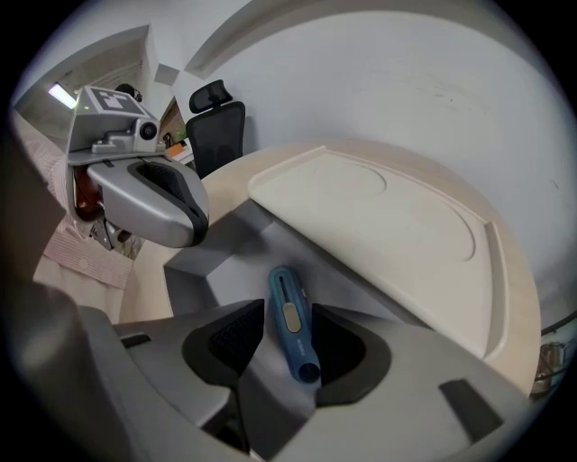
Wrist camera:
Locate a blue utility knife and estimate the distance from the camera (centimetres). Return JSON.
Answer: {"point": [289, 324], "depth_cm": 9.1}
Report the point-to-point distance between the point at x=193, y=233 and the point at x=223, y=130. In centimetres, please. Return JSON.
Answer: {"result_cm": 92.5}
